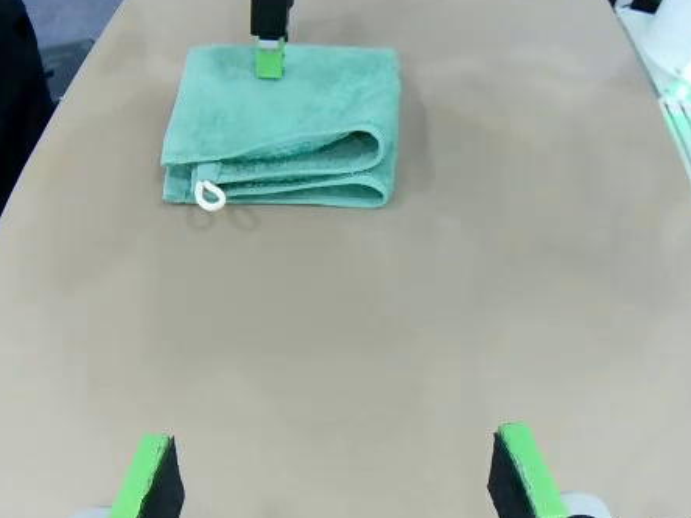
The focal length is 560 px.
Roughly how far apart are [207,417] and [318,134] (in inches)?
8.53

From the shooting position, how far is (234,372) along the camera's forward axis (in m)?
0.348

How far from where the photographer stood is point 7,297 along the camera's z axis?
380 millimetres

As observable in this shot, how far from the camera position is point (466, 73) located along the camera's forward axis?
510 mm

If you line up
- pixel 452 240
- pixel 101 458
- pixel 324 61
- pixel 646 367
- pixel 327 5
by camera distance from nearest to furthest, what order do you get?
pixel 101 458
pixel 646 367
pixel 452 240
pixel 324 61
pixel 327 5

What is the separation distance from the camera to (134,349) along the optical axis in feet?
1.170

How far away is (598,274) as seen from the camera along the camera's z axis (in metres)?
0.386

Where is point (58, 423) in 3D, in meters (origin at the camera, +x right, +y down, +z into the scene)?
(-0.188, 0.106, 0.326)

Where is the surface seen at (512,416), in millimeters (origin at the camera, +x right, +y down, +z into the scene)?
(104, 96, 329)

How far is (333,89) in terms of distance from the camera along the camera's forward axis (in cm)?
46.2

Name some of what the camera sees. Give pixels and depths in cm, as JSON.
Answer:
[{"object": "mint green towel", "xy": [282, 123], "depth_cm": 43.9}]

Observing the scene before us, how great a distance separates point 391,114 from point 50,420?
336 millimetres

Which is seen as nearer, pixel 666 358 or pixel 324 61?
pixel 666 358

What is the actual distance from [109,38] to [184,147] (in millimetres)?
257

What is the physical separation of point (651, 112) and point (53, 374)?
1.855 feet

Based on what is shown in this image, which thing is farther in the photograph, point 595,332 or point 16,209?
point 16,209

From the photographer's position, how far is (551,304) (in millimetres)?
373

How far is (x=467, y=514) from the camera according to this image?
297 millimetres
